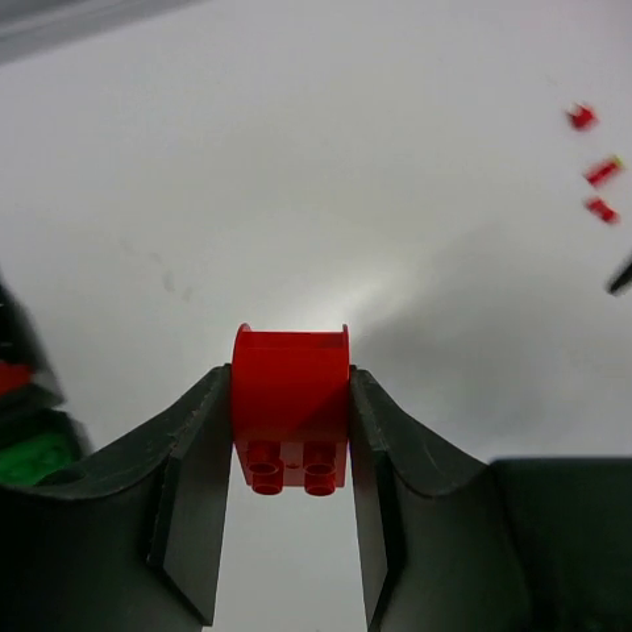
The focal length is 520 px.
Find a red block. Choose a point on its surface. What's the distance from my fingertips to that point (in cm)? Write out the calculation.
Where the fingertips would meet: at (291, 381), depth ≈ 14.9 cm
Red block: at (290, 375), depth ≈ 13.4 cm
Forward = object depth − fingertip depth = 13.4 − 14.9 = -1.5 cm
Right of the fingertips ≈ 0.1 cm
Down from the fingertips ≈ -0.3 cm
Straight-line distance = √(forward² + right² + down²) = √((-1.5)² + 0.1² + (-0.3)²) = 1.5 cm
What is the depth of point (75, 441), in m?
0.25
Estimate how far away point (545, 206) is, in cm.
51.7
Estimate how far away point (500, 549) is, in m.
0.04
